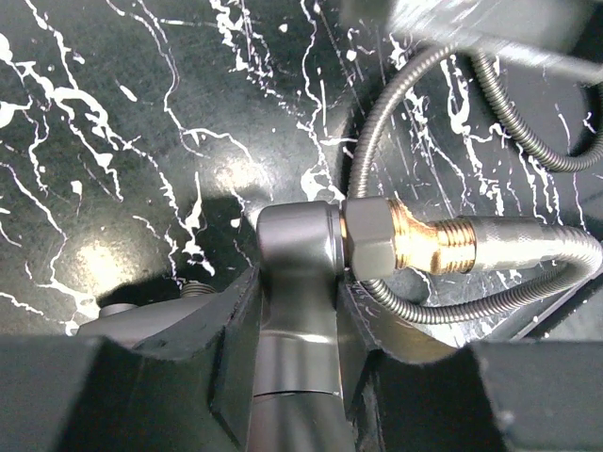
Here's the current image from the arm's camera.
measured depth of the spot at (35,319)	0.202 m
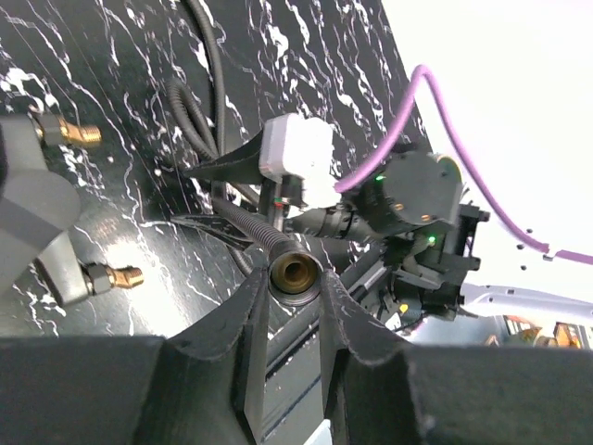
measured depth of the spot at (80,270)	0.330 m
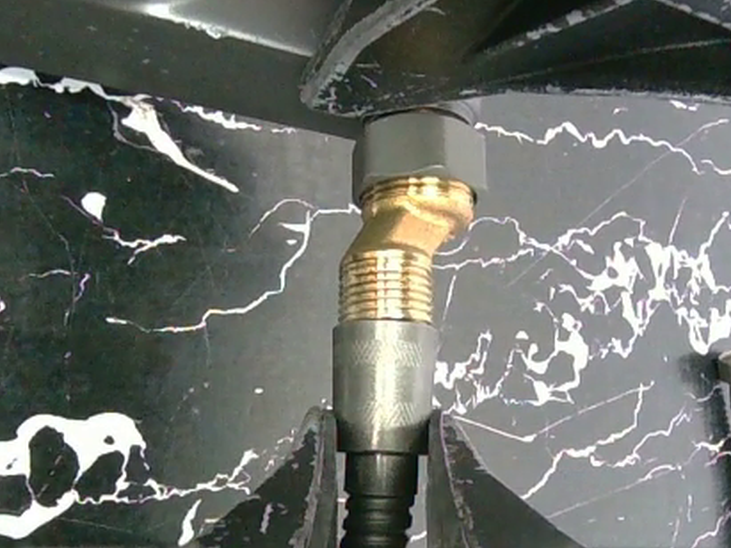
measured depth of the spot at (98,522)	0.162 m
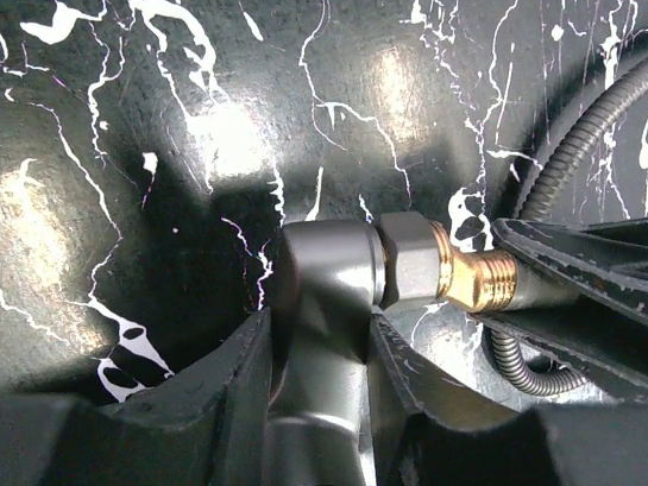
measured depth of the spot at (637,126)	0.253 m
